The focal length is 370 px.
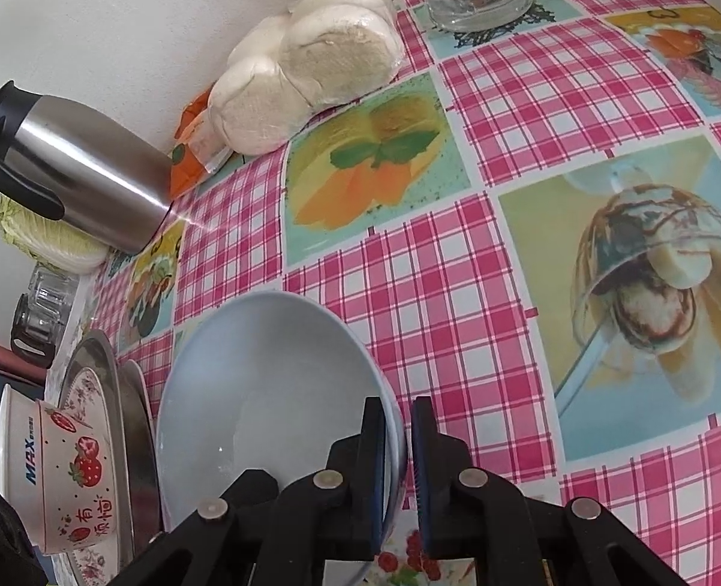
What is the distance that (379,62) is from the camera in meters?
0.205

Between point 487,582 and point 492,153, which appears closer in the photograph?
point 487,582

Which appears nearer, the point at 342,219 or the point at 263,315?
the point at 263,315

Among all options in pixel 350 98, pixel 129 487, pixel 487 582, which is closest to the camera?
pixel 487 582

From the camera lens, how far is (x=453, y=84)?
191mm

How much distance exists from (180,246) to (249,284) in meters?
0.124

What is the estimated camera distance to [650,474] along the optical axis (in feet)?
0.270

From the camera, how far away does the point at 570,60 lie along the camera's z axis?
0.499 feet

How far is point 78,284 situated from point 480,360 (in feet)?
2.113

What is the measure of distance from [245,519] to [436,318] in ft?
0.352

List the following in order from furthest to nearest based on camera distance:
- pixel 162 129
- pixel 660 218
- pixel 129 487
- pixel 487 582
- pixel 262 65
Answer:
pixel 162 129
pixel 262 65
pixel 129 487
pixel 660 218
pixel 487 582

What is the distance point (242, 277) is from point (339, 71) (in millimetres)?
150

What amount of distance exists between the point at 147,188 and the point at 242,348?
11.62 inches

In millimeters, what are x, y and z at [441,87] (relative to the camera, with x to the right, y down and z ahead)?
(47, -126, 195)

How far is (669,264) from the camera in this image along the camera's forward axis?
10.1 centimetres

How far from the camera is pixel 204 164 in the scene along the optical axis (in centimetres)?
29.3

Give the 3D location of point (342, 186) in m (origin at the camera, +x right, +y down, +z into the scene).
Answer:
(-0.011, -0.061, 0.206)

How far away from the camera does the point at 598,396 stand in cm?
10.3

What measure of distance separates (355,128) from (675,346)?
0.212 meters

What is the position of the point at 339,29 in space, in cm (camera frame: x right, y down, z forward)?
(-1.6, -15.9, 17.9)

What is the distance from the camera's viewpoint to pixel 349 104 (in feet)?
0.790

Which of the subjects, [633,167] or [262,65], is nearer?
[633,167]

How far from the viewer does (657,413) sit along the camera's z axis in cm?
8.9
